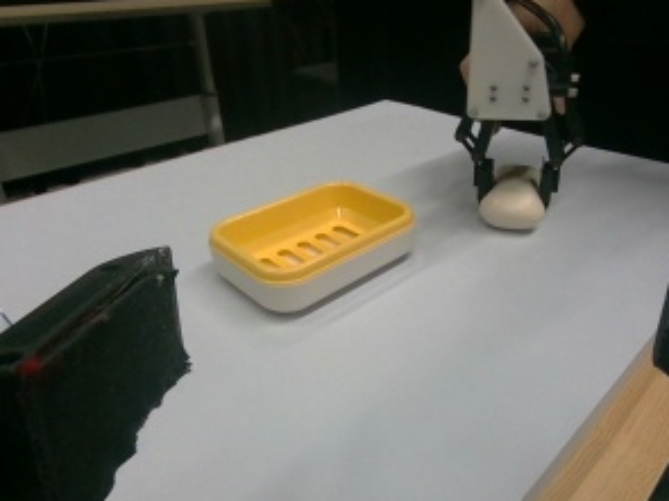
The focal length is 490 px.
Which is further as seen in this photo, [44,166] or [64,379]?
[44,166]

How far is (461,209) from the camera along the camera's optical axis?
1.419 ft

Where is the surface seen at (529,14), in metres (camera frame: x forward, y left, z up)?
(0.359, -0.147, 0.177)

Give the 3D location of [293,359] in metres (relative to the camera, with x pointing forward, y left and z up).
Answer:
(0.279, 0.022, -0.061)

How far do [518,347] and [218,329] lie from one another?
0.179 m

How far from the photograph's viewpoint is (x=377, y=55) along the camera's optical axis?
1.170 meters

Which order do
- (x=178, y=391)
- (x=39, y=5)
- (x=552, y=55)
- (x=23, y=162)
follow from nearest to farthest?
(x=178, y=391) → (x=552, y=55) → (x=39, y=5) → (x=23, y=162)

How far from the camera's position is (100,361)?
71 millimetres

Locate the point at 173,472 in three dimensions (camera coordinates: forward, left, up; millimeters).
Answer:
(222, 71, -98)

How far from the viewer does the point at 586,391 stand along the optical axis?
0.244 m

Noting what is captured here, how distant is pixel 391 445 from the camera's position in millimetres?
225

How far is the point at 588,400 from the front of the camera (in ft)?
0.782

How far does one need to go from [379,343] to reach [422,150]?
0.340 metres

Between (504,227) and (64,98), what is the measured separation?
1.857 metres

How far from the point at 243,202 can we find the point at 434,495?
0.329m

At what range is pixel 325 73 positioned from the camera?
6.187ft

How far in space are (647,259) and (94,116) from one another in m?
1.842

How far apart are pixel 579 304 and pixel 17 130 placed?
1856 mm

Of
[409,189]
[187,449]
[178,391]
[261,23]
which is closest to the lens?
[187,449]

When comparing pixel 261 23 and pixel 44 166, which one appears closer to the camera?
pixel 44 166

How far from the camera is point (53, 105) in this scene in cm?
179.5

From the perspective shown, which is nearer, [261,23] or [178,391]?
[178,391]

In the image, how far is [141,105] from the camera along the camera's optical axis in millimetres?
1927
